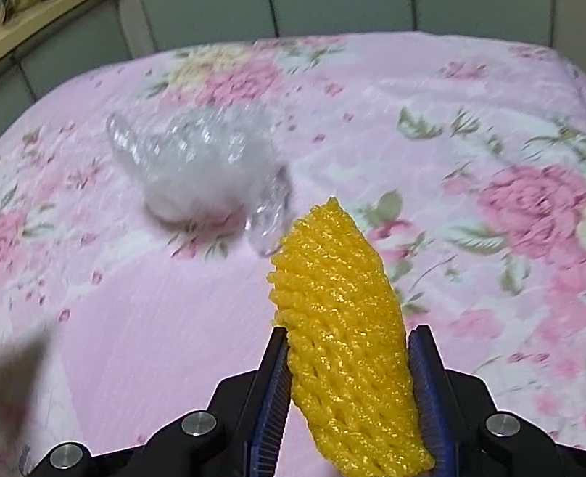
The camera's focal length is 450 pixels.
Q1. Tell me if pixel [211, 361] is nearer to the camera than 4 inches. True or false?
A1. False.

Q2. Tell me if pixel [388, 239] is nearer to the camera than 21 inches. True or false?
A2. True.

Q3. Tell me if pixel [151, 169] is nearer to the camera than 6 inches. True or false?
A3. False.

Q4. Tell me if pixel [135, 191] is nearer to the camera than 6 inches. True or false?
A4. False.

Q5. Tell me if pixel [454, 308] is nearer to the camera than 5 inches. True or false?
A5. False.

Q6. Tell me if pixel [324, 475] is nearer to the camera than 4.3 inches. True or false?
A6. False.

